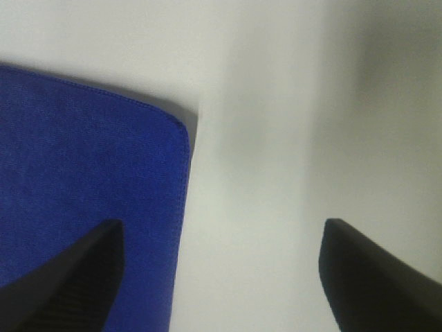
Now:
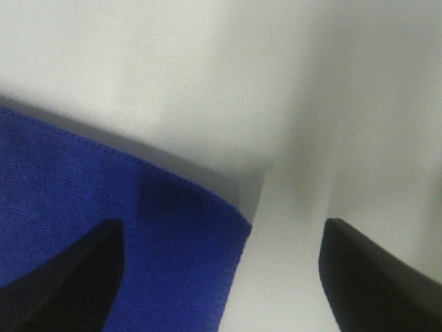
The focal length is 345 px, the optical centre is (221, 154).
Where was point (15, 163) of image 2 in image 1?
[43, 109]
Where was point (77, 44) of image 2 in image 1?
[71, 29]
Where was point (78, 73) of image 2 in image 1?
[74, 47]
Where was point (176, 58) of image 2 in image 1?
[131, 29]
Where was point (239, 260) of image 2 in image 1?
[190, 159]
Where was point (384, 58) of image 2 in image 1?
[262, 10]
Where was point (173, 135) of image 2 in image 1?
[136, 79]
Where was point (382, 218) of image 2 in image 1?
[280, 119]
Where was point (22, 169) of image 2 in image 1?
[48, 112]
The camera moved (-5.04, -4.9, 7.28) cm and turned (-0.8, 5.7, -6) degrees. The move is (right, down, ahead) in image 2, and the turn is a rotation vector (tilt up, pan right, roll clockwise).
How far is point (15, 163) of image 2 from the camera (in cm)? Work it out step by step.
Same point in image 1: (43, 109)
Lens distortion: small
Corrected for the turn = (43, 109) rotated by (0.8, -5.7, 6) degrees = (3, 80)
Parallax in y = 80 − 163 = -83 px
Pixels from centre = 80 − 154 = -74 px
Depth = (focal length × move down − pixels from centre × move ahead) / parallax = (345 × (-4.9) − (-74) × 7.28) / (-83) = (-1690.5 − (-538.72)) / (-83) = -1151.78 / (-83) = 13.9 cm
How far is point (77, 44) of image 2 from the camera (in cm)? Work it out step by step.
Same point in image 1: (71, 29)
Lens distortion: small
Corrected for the turn = (71, 29) rotated by (0.8, -5.7, 6) degrees = (43, 0)
Parallax in y = 0 − 44 = -44 px
Pixels from centre = 0 − 154 = -154 px
Depth = (focal length × move down − pixels from centre × move ahead) / parallax = (345 × (-4.9) − (-154) × 7.28) / (-44) = (-1690.5 − (-1121.12)) / (-44) = -569.38 / (-44) = 12.9 cm
